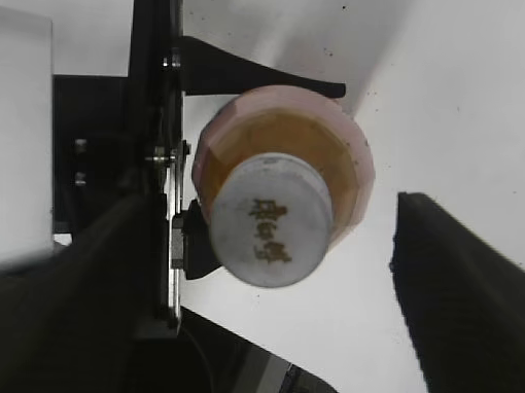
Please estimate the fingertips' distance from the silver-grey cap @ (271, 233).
1.3 cm
